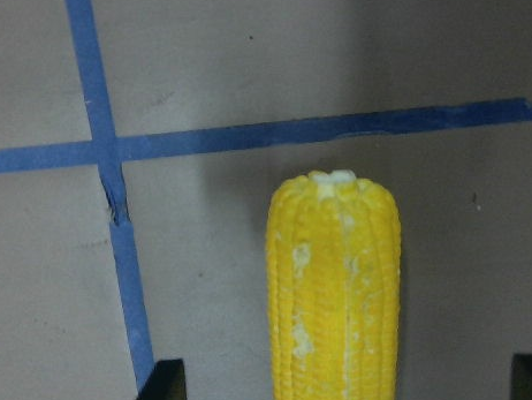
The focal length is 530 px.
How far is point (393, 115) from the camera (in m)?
0.219
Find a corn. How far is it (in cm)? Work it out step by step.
Location: (334, 246)
Edge pixels: (268, 311), (397, 311)
Span in the image = 397 - 268 = 129 px
Actual span ≈ 4.9 cm
Depth = focal length * actual span / span in the image = 530 * 4.9 / 129 = 20.1 cm
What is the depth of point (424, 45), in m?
0.214
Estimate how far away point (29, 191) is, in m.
0.222
